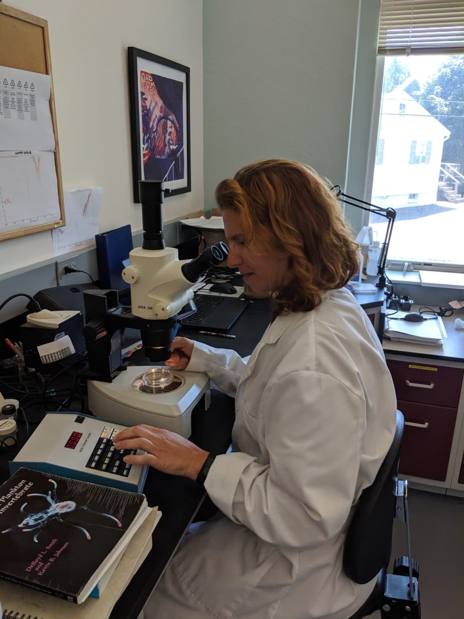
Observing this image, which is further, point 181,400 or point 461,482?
point 461,482

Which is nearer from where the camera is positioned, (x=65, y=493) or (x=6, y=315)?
(x=65, y=493)

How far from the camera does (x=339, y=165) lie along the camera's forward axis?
8.39ft

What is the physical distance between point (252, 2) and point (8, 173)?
1797mm

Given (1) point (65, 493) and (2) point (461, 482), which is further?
(2) point (461, 482)

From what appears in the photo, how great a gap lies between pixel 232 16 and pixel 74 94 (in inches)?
52.3

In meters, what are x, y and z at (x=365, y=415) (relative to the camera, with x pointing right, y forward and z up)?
(0.25, 0.86, -0.20)

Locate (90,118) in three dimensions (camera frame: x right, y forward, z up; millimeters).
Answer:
(-506, 1665, 681)

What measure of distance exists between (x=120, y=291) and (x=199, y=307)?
2.05ft

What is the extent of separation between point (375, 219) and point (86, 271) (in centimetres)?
175

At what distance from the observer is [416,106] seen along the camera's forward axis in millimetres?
2482

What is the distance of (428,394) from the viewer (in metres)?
2.11

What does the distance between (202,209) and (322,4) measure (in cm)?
121

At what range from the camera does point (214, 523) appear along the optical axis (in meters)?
1.08

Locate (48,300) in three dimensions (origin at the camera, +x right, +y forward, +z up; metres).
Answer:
(-0.55, 1.39, 0.03)

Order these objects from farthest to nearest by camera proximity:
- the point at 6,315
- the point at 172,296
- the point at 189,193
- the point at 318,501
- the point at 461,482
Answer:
1. the point at 189,193
2. the point at 461,482
3. the point at 6,315
4. the point at 172,296
5. the point at 318,501

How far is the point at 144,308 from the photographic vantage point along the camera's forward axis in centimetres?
103

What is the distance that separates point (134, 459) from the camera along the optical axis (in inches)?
34.8

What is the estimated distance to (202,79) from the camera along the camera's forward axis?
2.60 m

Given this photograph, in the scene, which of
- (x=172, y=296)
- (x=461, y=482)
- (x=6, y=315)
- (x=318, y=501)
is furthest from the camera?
(x=461, y=482)

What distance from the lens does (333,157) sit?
2.55 metres

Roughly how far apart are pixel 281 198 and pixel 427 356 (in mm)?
1432

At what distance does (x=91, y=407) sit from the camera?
1130 millimetres
